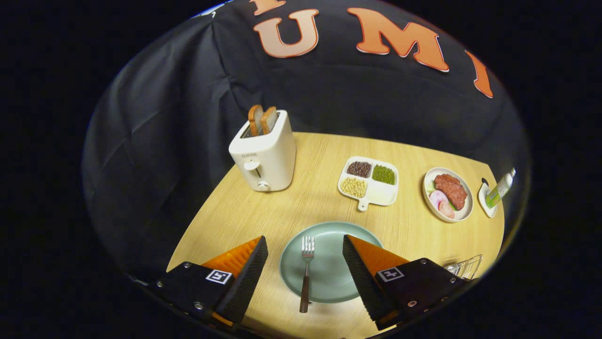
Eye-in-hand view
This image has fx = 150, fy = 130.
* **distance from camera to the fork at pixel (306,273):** 24 centimetres
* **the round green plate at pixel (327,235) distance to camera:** 30 centimetres
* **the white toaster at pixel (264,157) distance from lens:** 32 centimetres
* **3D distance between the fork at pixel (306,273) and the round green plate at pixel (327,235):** 10 centimetres
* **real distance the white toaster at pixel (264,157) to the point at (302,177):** 17 centimetres
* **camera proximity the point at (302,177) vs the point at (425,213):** the point at (425,213)
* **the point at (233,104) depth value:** 69 centimetres
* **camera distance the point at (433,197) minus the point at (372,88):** -15 centimetres
